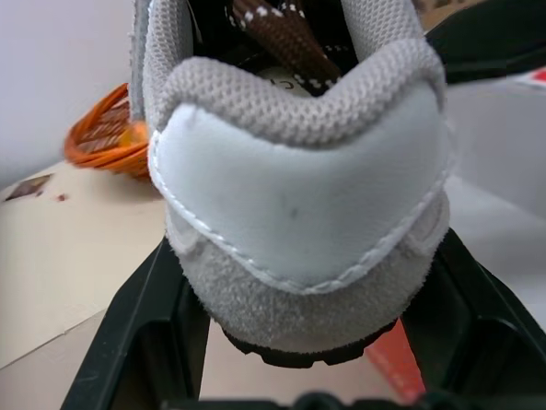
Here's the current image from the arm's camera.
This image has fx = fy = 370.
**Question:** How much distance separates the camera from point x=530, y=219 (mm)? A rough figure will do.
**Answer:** 232 mm

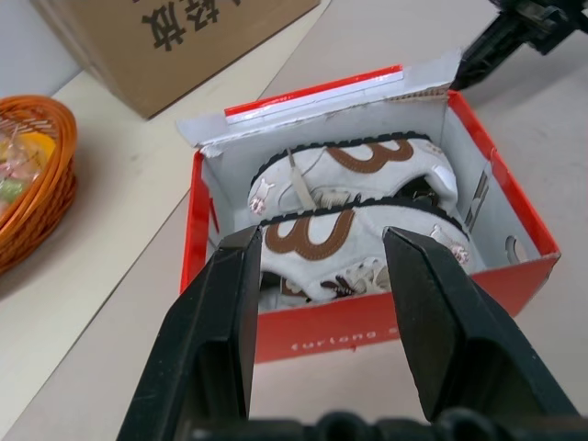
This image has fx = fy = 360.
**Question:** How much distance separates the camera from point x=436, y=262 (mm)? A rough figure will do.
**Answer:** 74 mm

